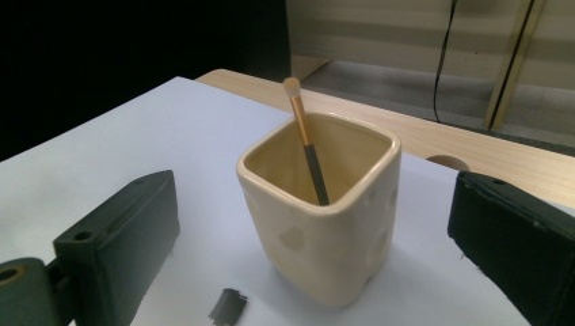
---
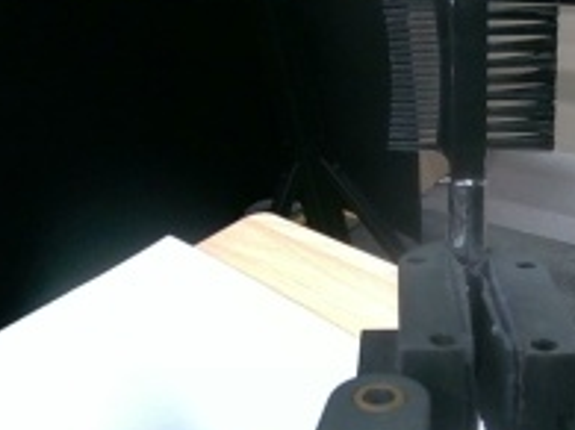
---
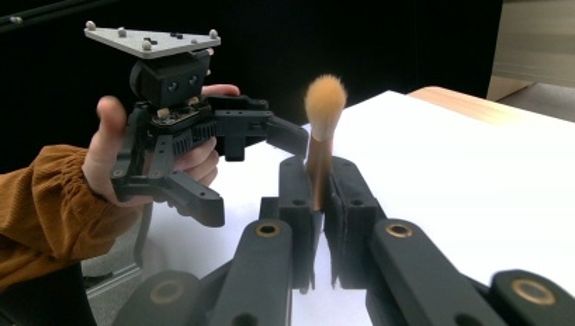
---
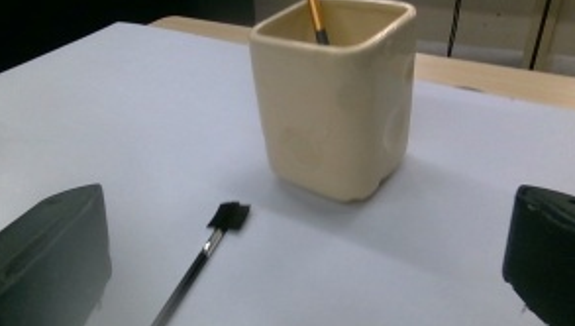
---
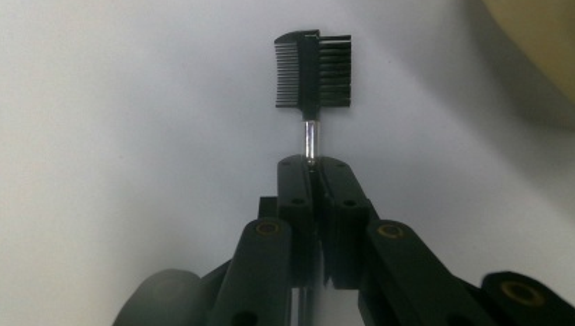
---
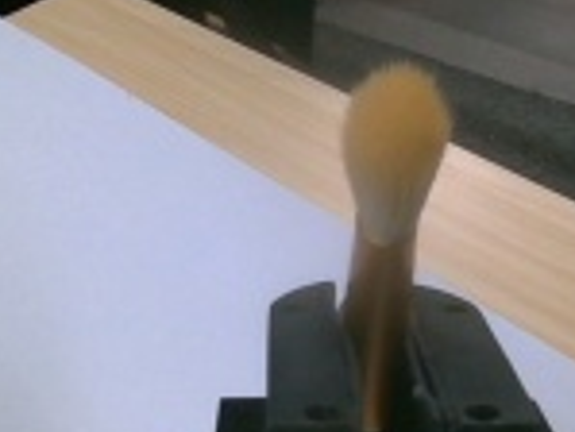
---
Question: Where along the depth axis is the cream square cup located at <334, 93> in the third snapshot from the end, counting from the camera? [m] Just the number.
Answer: 0.23

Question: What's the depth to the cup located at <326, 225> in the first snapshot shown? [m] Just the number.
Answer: 0.15

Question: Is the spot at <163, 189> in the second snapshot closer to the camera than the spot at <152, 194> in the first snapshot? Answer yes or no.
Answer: no

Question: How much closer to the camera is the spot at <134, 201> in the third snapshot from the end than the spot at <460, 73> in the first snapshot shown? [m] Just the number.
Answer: 0.97

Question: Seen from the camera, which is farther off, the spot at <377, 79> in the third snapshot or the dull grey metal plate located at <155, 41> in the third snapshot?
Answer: spot at <377, 79> in the third snapshot

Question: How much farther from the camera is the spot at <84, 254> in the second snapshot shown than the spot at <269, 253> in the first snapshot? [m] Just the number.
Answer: 0.95

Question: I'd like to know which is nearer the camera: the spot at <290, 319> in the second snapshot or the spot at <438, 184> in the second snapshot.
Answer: spot at <290, 319> in the second snapshot

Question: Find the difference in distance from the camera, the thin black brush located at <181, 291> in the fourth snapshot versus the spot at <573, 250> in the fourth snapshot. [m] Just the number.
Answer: 0.17

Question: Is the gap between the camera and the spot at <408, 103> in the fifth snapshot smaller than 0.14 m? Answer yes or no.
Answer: yes

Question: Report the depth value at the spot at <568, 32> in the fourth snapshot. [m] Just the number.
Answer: 1.31

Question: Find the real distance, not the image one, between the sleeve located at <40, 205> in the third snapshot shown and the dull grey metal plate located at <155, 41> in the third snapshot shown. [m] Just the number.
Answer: 0.19

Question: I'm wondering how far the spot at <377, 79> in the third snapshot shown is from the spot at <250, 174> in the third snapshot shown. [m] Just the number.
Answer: 0.78

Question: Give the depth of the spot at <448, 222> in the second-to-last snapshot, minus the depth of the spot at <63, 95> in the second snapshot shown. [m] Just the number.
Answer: -1.01

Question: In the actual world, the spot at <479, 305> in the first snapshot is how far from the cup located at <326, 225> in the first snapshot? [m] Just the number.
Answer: 0.14

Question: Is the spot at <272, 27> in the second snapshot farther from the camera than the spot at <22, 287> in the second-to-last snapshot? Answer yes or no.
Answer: yes

